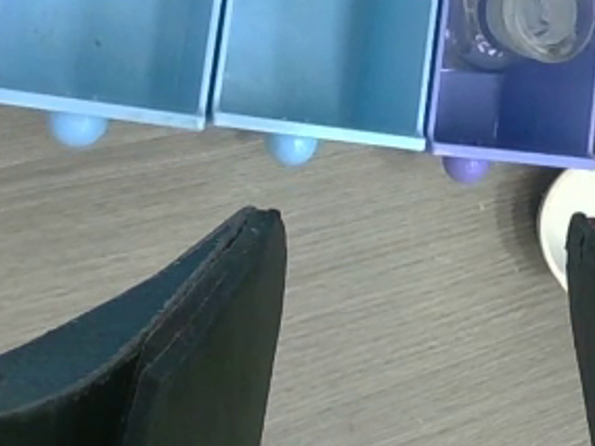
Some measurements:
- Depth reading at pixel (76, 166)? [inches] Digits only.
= 13.0
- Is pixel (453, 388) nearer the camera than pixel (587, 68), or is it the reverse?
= pixel (587, 68)
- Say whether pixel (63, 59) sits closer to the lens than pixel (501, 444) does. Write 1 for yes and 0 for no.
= 1
